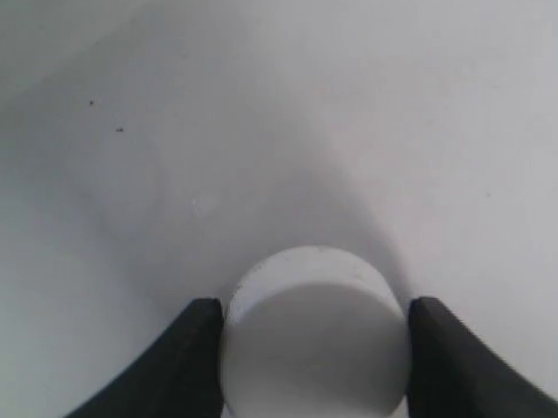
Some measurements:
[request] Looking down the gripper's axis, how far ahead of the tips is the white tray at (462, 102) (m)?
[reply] About 0.031 meters, forward only.
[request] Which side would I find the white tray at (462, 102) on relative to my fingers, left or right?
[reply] The white tray at (462, 102)? right.
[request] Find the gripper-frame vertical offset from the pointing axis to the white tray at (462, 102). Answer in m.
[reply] It's 0.045 meters up.
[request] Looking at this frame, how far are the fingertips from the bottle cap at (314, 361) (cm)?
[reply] Distance is 0.7 centimeters.
